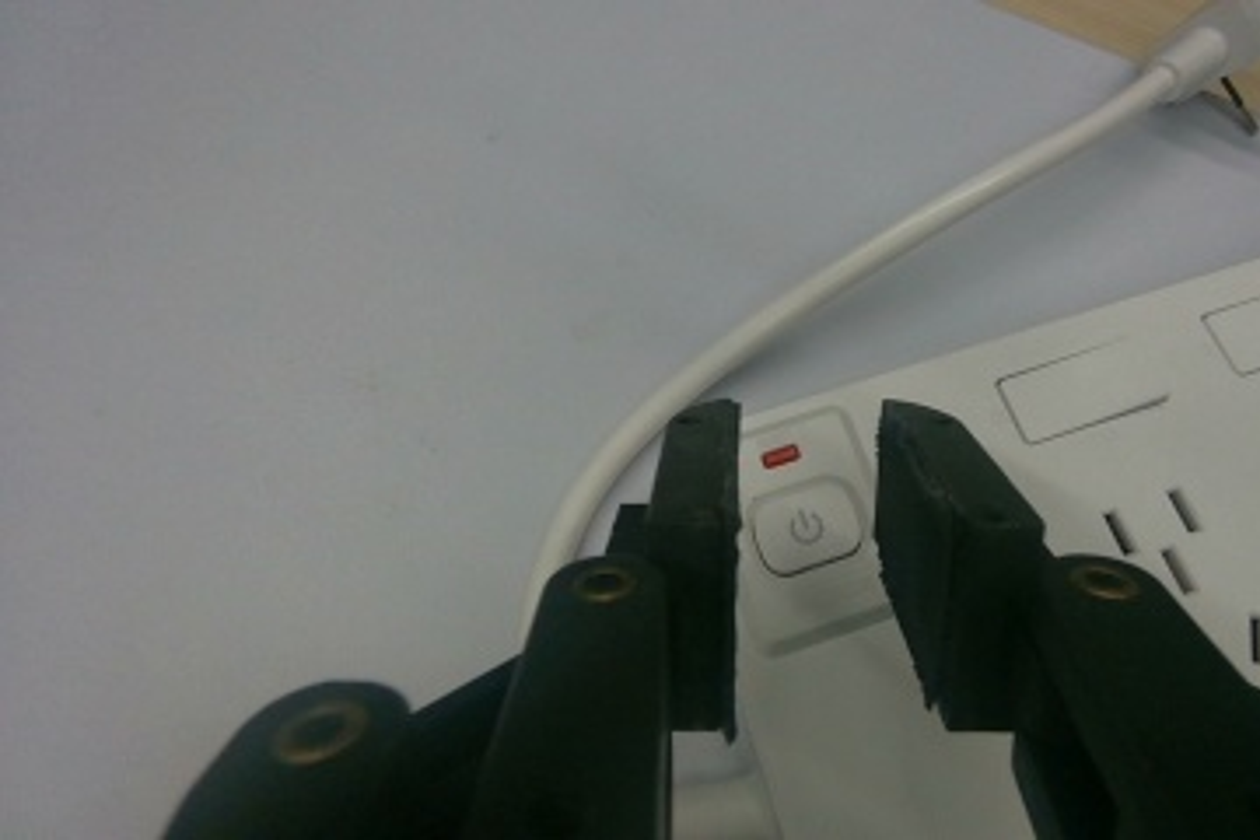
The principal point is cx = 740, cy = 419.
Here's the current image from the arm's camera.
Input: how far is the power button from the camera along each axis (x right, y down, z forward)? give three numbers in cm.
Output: (1.1, 1.7, 13.1)
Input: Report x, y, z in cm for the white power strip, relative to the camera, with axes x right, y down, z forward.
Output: (8.9, 0.1, 13.7)
